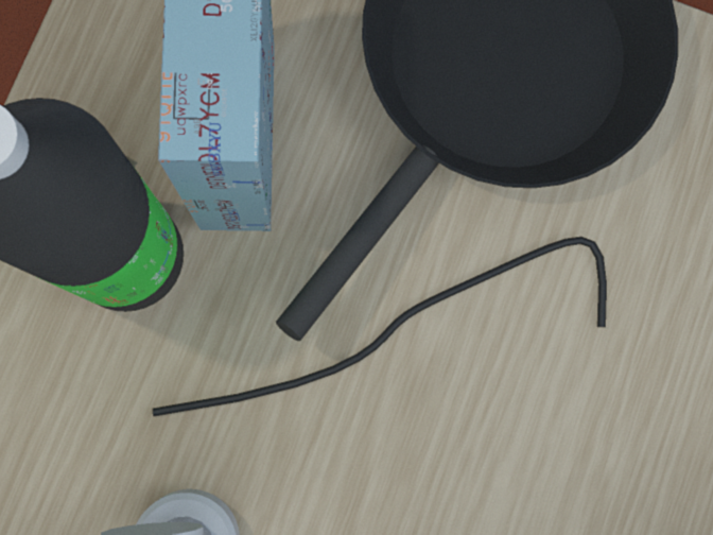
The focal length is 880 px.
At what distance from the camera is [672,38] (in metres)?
0.675

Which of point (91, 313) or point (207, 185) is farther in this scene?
point (91, 313)

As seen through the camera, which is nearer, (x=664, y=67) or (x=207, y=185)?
(x=207, y=185)

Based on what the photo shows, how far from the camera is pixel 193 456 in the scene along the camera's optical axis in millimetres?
649

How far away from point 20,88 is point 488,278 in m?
0.395

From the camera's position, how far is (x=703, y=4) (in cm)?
152.4

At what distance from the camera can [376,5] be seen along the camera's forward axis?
0.673 meters

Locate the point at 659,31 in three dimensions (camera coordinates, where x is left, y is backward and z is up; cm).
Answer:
(-23.2, -68.5, 18.1)

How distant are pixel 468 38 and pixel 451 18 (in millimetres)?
21

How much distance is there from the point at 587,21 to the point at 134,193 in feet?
1.386

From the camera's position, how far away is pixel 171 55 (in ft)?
1.578

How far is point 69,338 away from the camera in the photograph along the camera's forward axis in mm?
656

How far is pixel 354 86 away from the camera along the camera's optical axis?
699mm

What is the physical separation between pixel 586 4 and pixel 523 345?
28.0 centimetres

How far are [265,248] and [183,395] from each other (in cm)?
12.7

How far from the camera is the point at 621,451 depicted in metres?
0.670

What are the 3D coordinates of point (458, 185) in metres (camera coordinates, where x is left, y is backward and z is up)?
(-0.080, -0.692, 0.064)

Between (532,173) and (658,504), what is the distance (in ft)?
0.870

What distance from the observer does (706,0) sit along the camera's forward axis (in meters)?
1.525

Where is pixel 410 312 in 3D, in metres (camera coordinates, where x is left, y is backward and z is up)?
(-0.040, -0.669, -0.034)
